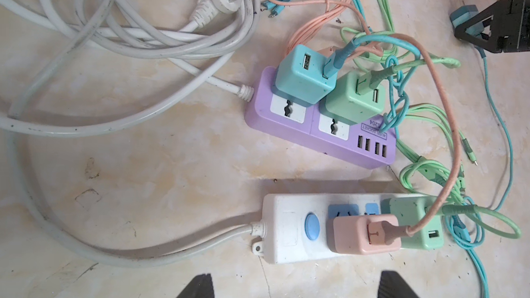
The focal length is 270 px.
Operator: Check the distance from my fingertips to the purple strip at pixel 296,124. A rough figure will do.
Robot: roughly 161 millimeters
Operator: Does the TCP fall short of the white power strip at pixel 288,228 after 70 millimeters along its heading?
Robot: yes
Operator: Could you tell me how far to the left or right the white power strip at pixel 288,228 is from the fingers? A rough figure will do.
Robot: 3 millimeters to the left
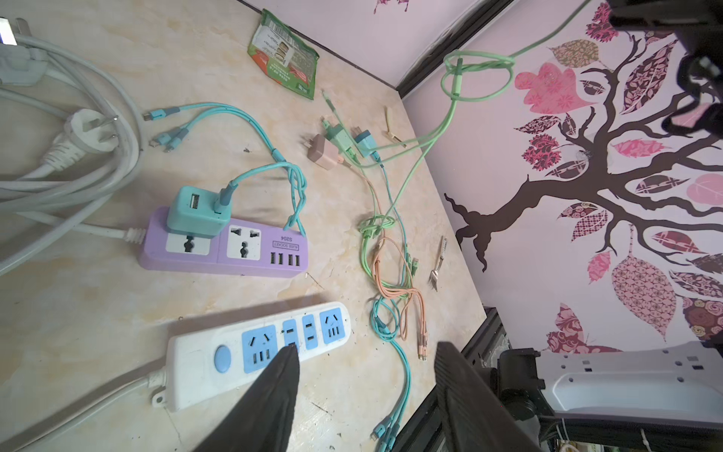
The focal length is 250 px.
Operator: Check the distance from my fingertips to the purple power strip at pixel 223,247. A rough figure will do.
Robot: roughly 214 millimeters
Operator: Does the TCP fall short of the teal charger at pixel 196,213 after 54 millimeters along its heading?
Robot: yes
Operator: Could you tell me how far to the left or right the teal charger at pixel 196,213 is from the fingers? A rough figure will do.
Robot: 136 millimeters to the left
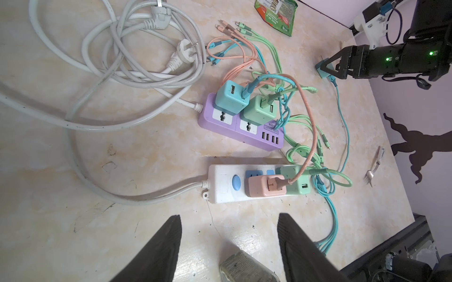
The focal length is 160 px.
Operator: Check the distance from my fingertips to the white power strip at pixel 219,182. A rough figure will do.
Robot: roughly 131 millimeters
